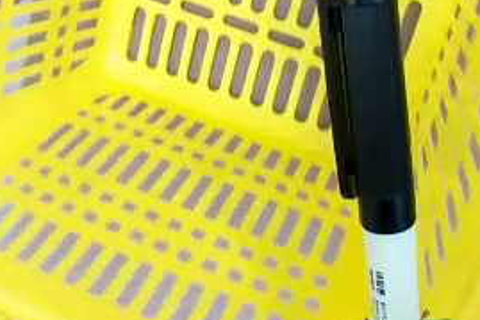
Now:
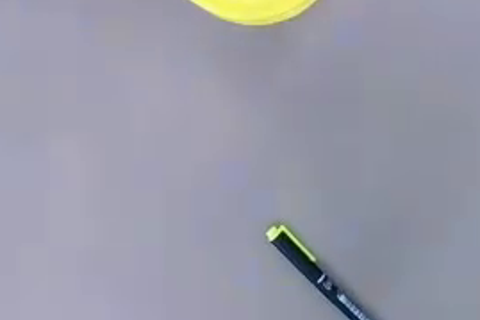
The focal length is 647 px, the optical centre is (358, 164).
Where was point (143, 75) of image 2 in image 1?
hidden
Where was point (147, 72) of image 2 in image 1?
hidden
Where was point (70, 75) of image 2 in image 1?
out of view
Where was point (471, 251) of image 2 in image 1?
out of view
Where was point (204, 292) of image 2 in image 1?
out of view
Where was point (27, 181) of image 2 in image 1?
out of view
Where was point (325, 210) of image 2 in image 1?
out of view
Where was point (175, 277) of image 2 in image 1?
out of view
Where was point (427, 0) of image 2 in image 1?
out of view
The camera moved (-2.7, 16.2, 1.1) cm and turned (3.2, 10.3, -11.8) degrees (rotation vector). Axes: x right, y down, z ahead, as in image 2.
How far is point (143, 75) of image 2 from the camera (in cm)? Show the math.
Same point in image 1: hidden, so can't triangulate
Estimated depth ≈ 40.2 cm
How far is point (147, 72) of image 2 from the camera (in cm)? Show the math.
Same point in image 1: hidden, so can't triangulate
Estimated depth ≈ 40.1 cm
